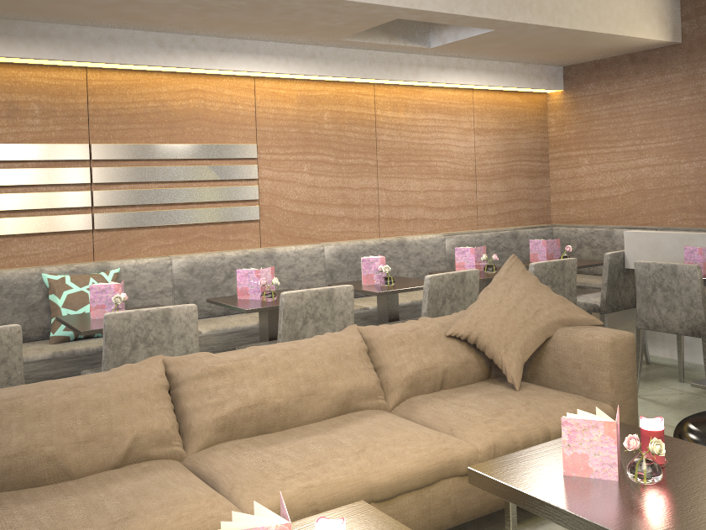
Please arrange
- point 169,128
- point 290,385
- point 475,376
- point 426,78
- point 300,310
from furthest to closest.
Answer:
point 426,78 > point 169,128 > point 300,310 > point 475,376 > point 290,385

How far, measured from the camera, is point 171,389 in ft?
8.32

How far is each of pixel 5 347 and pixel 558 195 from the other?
4.77m

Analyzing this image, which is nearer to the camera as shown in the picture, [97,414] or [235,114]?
[97,414]

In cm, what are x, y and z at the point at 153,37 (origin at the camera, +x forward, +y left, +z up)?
(425, 117, 133)

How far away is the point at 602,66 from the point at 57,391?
4.96 metres

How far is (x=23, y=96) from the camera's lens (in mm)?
4068

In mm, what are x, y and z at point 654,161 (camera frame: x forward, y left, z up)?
(5523, -2266, 775)

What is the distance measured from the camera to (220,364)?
255 centimetres

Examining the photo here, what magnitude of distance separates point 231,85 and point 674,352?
342 centimetres

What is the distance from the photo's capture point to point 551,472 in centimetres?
212

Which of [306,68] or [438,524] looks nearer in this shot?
[438,524]

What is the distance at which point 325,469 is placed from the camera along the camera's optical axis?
2249mm

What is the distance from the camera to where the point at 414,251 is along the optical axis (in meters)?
5.41

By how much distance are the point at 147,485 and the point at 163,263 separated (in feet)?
7.77

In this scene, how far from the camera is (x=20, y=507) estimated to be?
205 cm

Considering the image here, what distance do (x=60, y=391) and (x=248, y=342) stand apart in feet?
6.69

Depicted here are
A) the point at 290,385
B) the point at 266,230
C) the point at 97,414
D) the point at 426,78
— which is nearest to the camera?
the point at 97,414

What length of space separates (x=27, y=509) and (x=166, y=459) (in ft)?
1.49

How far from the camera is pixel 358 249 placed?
5.15 metres

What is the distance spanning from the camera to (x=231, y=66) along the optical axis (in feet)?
14.8

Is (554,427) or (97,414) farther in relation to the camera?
(554,427)

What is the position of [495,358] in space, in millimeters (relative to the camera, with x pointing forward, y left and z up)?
(2989, -565, -366)
